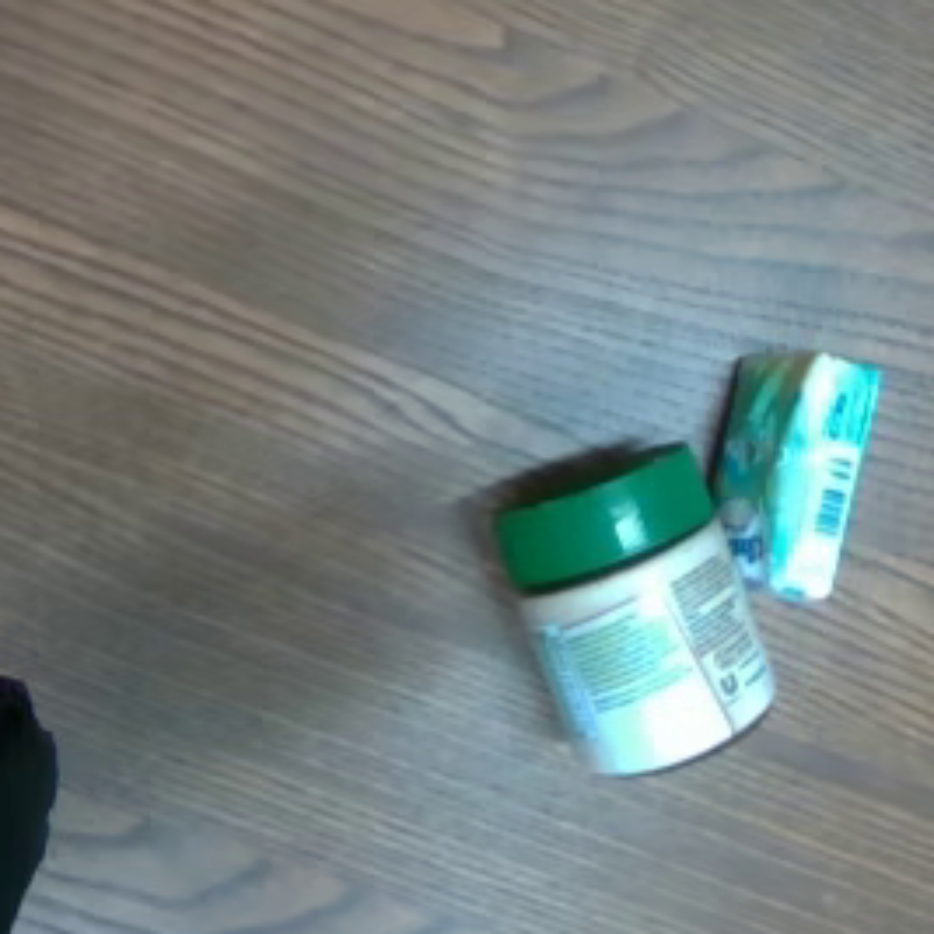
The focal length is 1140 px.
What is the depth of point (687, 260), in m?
0.402
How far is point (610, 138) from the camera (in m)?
0.401
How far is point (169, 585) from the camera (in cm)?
36.2
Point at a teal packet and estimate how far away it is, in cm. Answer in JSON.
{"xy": [802, 393], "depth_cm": 35.6}
